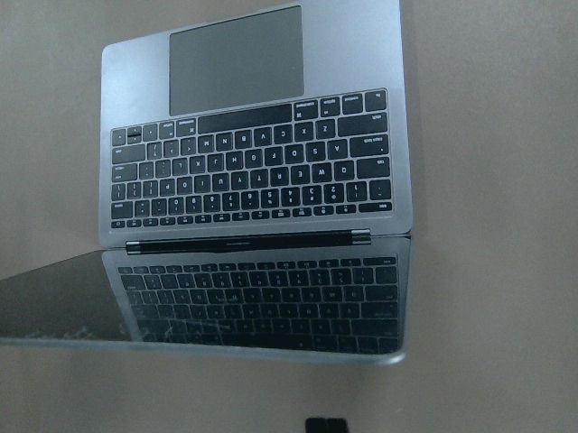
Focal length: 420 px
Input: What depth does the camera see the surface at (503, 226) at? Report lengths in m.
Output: Approximately 0.317 m.
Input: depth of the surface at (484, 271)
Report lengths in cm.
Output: The depth is 31.9 cm.
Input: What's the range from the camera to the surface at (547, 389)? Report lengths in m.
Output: Roughly 0.299 m.
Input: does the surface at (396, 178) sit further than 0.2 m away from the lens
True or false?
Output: true
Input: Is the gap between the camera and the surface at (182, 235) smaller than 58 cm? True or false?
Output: true
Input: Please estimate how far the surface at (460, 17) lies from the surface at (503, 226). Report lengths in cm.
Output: Around 17.3 cm, point to point.
